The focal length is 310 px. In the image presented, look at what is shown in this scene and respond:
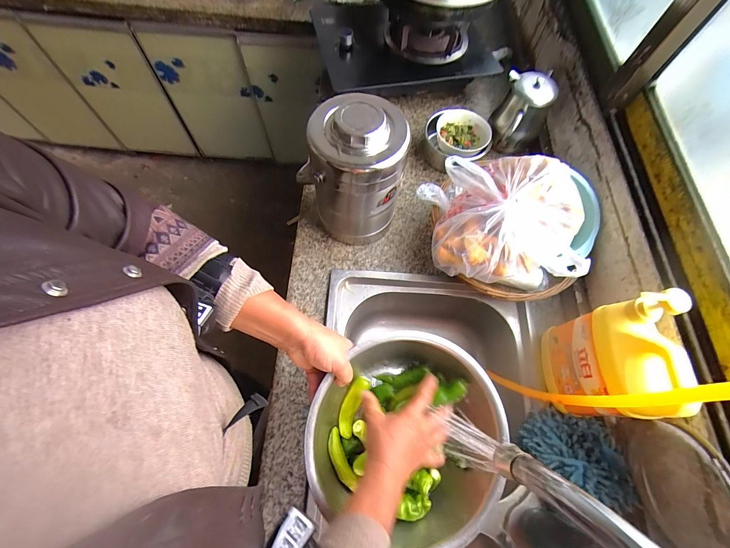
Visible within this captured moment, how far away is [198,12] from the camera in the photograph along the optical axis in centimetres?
106.0

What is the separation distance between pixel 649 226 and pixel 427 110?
0.611m

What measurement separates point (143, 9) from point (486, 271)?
1401mm

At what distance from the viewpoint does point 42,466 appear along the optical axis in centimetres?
13.3

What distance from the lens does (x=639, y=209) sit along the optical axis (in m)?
0.524

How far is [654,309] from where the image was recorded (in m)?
0.396

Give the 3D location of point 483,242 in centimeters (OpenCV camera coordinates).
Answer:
(18.9, -5.0, 50.0)

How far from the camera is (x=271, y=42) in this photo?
43.24 inches

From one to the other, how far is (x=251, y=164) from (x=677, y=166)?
1.791 m

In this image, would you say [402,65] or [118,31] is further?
[118,31]

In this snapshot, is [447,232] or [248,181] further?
[248,181]

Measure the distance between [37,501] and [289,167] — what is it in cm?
176.6

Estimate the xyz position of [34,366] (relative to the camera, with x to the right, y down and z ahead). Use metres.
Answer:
(-0.154, 0.043, 0.147)

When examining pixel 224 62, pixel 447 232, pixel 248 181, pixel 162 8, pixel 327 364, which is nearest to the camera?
pixel 327 364

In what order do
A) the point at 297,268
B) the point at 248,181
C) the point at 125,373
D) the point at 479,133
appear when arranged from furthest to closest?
the point at 248,181 → the point at 479,133 → the point at 297,268 → the point at 125,373

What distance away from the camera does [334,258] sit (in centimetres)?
65.7

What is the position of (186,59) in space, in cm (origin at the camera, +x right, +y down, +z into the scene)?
(-69.8, -84.1, 123.4)

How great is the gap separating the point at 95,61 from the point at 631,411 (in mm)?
1992

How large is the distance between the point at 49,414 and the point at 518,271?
0.569 metres

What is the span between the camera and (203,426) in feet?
0.680

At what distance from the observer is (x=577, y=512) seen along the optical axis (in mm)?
213

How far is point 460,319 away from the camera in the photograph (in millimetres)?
727

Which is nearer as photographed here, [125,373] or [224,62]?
[125,373]
